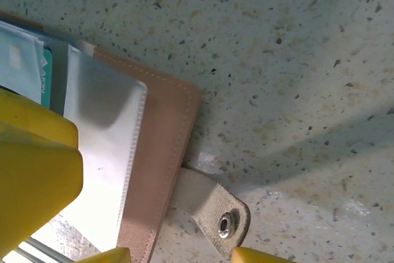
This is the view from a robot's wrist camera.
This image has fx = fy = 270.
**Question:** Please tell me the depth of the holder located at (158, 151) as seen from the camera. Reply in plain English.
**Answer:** About 13.3 cm.

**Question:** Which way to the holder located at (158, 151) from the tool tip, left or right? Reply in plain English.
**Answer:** Confirmed: left.

